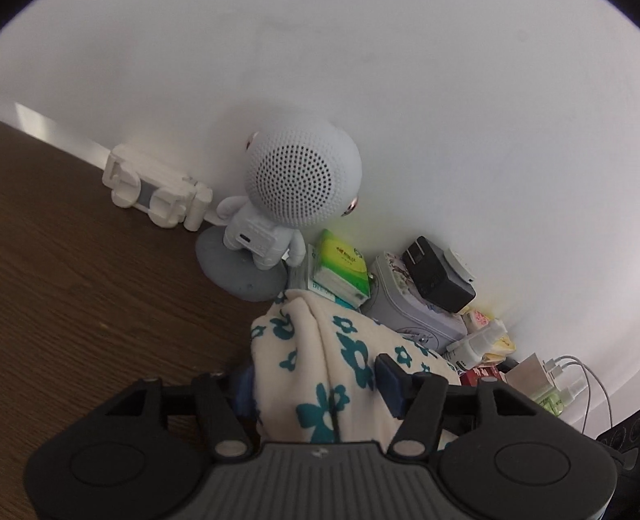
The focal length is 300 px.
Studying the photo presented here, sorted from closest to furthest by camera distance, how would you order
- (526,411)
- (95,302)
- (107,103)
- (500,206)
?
(526,411) < (95,302) < (107,103) < (500,206)

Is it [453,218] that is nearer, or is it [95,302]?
[95,302]

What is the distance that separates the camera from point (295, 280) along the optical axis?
23.6 cm

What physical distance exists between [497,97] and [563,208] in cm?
14.6

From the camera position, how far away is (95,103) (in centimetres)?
17.4

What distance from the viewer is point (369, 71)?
18.5 centimetres

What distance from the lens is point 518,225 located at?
255mm

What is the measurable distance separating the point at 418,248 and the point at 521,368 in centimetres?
25.0

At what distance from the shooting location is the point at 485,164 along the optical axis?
0.731 ft

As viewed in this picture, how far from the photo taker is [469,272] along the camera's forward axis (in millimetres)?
257

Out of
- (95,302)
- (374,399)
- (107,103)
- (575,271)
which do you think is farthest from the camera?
(575,271)

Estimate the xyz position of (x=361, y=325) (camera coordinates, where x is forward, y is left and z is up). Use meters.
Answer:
(0.154, -0.022, -0.034)

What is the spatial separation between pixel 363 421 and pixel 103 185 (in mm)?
292

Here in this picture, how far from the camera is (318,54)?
177mm

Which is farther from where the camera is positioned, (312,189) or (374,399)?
(312,189)

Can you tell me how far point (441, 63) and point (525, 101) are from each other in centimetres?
8.4

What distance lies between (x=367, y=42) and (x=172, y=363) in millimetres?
250

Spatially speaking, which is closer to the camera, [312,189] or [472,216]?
[312,189]

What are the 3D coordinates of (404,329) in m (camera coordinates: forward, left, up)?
(0.238, -0.070, -0.057)

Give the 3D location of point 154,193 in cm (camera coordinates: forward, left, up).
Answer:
(21.8, 13.5, 5.7)

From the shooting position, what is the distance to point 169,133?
0.660 feet

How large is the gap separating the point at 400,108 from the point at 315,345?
0.179m

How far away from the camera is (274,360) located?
12.0 cm
